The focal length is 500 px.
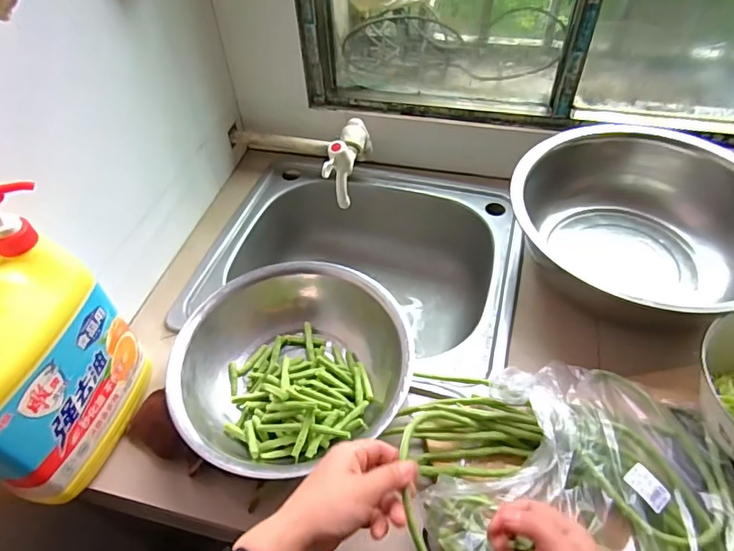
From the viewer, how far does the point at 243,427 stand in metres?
0.54

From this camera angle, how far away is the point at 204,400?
0.56m

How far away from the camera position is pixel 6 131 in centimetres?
45.4

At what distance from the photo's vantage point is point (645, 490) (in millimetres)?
455

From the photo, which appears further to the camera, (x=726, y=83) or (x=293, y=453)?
(x=726, y=83)

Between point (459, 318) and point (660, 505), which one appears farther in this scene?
point (459, 318)

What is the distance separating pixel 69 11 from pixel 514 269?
0.59m

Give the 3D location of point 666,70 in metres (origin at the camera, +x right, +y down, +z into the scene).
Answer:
(0.523, -0.358, 0.879)

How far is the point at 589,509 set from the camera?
444mm

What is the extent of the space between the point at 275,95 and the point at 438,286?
0.44m

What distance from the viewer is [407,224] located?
89.2 cm

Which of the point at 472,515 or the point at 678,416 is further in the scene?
the point at 678,416

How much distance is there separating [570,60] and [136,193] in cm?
61.4

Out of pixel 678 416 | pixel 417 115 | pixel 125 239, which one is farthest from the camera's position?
pixel 417 115

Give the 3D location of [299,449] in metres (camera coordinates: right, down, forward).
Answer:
(-0.067, 0.174, 0.502)

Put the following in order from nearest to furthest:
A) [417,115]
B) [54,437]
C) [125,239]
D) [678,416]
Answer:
1. [54,437]
2. [678,416]
3. [125,239]
4. [417,115]

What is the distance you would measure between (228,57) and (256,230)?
28.3 cm

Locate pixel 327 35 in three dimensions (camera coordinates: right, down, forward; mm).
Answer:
(-61, -368, 773)

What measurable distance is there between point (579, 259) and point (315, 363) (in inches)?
16.09

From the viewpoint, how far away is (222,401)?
1.882ft

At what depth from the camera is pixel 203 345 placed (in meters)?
0.58

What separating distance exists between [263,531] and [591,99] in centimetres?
75.2

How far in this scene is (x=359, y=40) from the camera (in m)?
0.96
